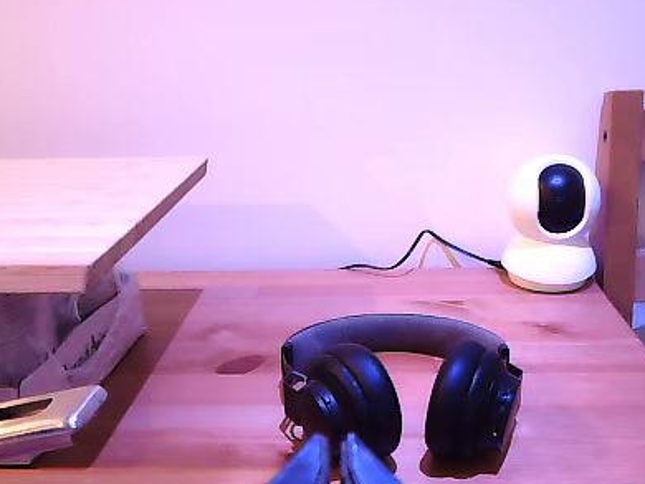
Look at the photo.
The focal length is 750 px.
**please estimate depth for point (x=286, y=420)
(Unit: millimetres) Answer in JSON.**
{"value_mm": 476}

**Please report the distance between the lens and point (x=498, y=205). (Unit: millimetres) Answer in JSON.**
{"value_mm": 743}

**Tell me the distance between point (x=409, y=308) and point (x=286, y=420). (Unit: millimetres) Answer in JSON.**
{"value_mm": 227}

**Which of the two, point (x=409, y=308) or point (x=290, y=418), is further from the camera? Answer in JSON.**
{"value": "point (x=409, y=308)"}

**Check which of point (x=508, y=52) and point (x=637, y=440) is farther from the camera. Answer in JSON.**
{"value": "point (x=508, y=52)"}

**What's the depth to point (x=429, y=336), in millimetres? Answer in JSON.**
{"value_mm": 559}

